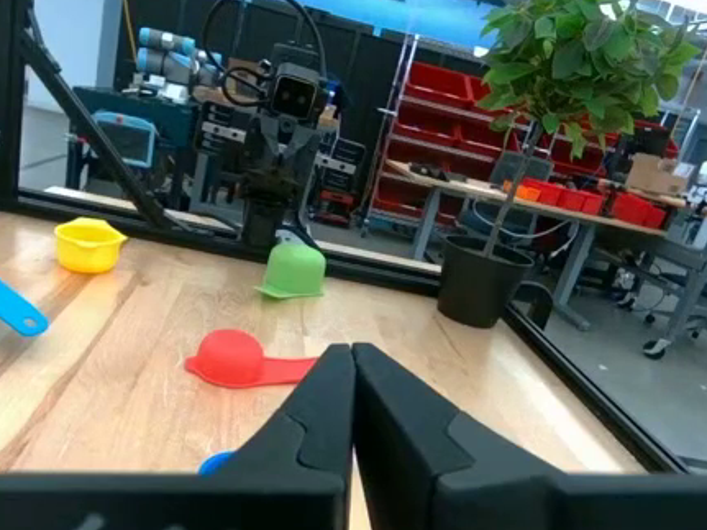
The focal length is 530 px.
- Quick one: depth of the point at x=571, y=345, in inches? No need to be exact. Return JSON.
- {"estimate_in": 129}
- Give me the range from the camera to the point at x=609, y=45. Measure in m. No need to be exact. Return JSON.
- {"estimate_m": 0.56}
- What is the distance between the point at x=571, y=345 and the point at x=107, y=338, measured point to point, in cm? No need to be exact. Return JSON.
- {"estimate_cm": 323}
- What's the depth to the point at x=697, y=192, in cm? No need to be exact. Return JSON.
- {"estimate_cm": 330}
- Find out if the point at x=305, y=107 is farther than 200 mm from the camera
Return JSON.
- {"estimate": true}
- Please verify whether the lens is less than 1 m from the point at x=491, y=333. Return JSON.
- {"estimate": true}
